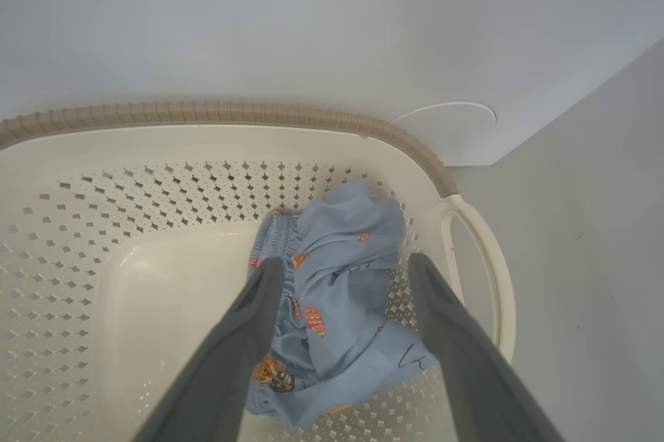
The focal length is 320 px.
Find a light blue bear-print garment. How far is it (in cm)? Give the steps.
Position in the image: (350, 353)
Endpoints: (301, 213), (345, 404)
Apparent size = √((345 - 301)² + (404 - 213)²) = 196 px
Physical size ≈ 12.1 cm
Depth = focal length · physical size / apparent size = 320 · 12.1 / 196 = 19.8 cm
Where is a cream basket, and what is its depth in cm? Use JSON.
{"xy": [112, 198], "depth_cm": 21.5}
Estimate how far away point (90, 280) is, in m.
0.240
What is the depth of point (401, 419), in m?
0.209
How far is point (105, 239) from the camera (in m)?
0.240
